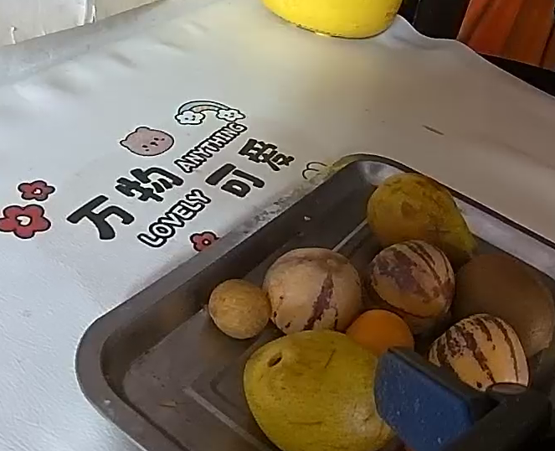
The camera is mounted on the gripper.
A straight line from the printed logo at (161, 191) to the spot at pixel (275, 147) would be 11.3 centimetres long.
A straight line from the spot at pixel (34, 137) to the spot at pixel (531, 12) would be 96.6 centimetres long.
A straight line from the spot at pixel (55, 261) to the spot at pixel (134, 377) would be 9.2 centimetres long.
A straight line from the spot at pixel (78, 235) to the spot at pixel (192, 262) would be 7.2 centimetres long.
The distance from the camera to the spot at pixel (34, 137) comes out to 40.2 centimetres.
